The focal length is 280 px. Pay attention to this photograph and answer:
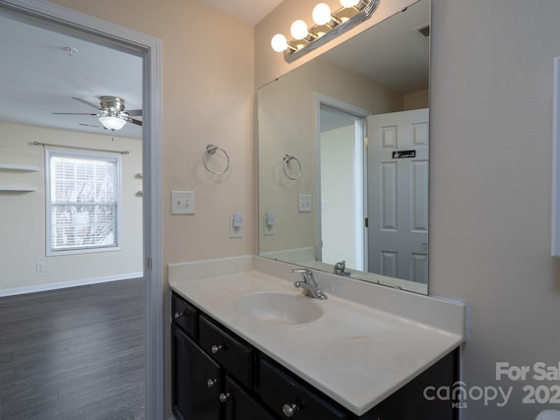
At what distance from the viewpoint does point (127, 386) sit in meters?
2.00

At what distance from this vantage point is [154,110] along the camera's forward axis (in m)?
1.51

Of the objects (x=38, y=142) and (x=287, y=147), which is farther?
(x=38, y=142)

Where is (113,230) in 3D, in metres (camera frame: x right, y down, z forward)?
(-2.89, 0.36, 4.94)

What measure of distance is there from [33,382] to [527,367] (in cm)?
286

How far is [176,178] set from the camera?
160 cm

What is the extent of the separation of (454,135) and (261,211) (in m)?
1.20

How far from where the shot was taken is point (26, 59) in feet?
7.37

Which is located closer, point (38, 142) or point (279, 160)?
point (279, 160)

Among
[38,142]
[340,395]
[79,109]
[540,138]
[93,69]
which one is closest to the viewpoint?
[340,395]

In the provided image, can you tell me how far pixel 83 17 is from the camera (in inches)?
52.5

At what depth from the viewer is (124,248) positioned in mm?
5025

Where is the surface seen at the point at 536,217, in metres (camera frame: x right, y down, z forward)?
(0.74, 0.02, 0.80)

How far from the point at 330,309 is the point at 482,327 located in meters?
0.53

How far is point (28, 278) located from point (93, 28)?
4411mm

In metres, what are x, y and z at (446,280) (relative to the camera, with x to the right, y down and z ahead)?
(0.59, 0.25, 1.00)

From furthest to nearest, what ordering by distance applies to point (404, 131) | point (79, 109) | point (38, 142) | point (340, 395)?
point (38, 142) > point (79, 109) > point (404, 131) > point (340, 395)

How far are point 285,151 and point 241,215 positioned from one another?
1.64 feet

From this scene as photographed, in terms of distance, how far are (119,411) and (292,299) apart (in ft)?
4.55

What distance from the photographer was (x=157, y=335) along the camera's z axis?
1568 millimetres

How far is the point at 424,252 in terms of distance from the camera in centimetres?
106

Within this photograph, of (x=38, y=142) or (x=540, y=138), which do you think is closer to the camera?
(x=540, y=138)

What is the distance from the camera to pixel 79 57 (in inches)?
88.1
